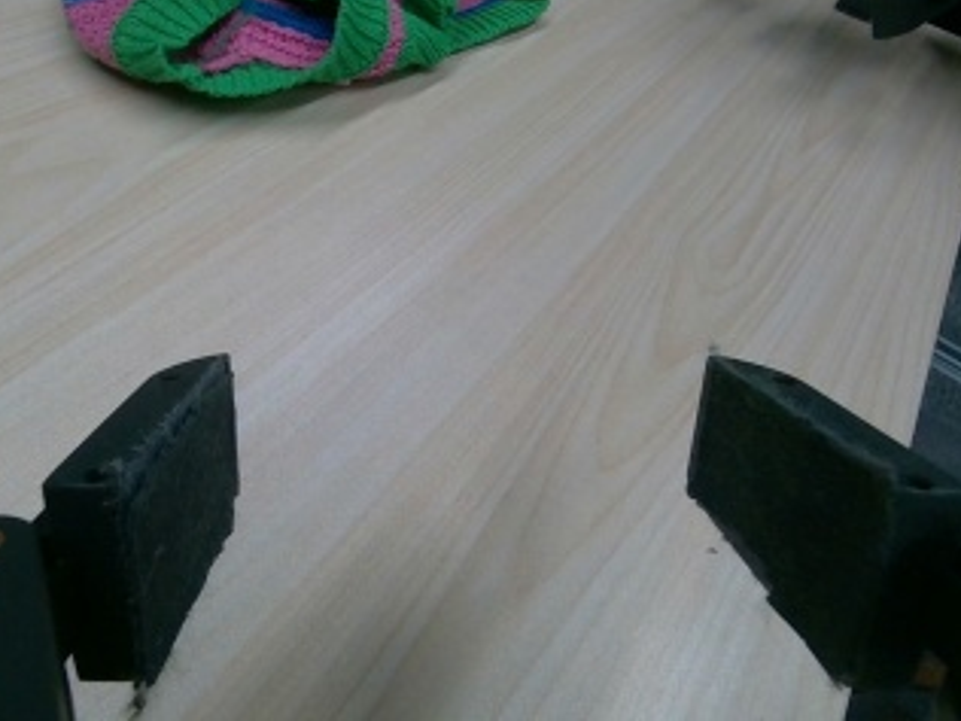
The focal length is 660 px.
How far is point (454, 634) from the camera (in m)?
0.135
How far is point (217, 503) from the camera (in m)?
0.091
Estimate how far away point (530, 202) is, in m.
0.222
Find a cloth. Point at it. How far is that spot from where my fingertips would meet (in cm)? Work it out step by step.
Where the fingertips would meet: pixel (464, 400), depth ≈ 11.4 cm
Cloth: pixel (281, 28), depth ≈ 23.3 cm
Ahead = object depth - fingertip depth = 23.3 - 11.4 = 11.9 cm
Right of the fingertips ≈ -5.5 cm
Down from the fingertips ≈ -12.4 cm
Total distance = √(ahead² + right² + down²) = √(11.9² + (-5.5)² + (-12.4)²) = 18.0 cm
